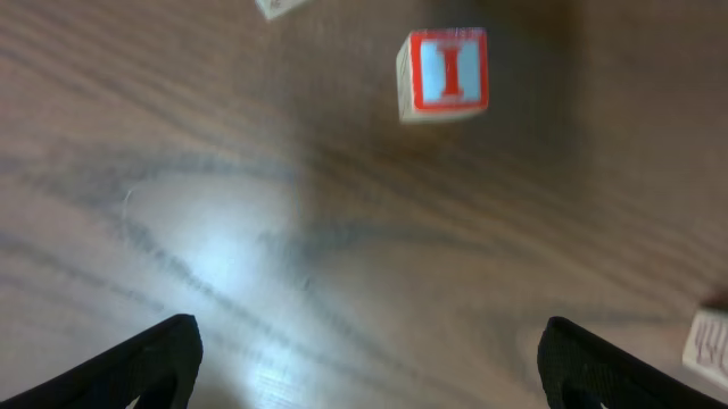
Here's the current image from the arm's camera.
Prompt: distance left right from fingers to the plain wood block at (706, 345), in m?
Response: right 0.171

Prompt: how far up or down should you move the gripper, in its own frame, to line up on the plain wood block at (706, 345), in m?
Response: down 0.072

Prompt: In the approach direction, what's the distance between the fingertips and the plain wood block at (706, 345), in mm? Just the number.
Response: 63

